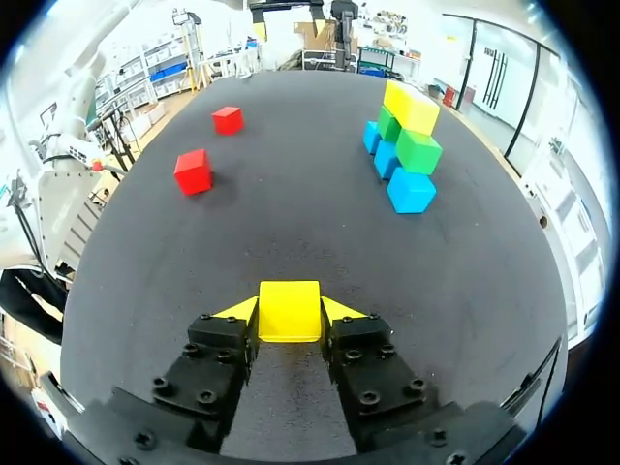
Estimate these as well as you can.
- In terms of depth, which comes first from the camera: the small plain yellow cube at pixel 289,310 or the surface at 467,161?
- The small plain yellow cube at pixel 289,310
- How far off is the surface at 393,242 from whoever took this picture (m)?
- Approximately 0.144 metres
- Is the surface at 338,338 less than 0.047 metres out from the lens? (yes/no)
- No
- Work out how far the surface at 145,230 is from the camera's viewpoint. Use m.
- Approximately 0.157 metres
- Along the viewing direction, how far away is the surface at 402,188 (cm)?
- Approximately 15.1 centimetres
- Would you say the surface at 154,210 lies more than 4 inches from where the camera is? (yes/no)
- Yes
